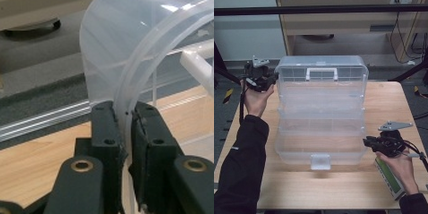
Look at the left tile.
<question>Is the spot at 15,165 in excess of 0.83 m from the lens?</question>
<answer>No</answer>
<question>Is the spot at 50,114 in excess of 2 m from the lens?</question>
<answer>No</answer>
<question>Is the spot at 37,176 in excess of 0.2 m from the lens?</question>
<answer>Yes</answer>
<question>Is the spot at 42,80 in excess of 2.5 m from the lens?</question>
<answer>No</answer>
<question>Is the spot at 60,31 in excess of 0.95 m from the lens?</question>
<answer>Yes</answer>
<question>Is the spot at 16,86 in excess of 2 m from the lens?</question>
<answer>No</answer>
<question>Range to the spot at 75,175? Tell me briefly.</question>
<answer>Maybe 0.07 m.</answer>
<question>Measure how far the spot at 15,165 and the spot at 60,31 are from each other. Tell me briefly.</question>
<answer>approx 1.58 m</answer>
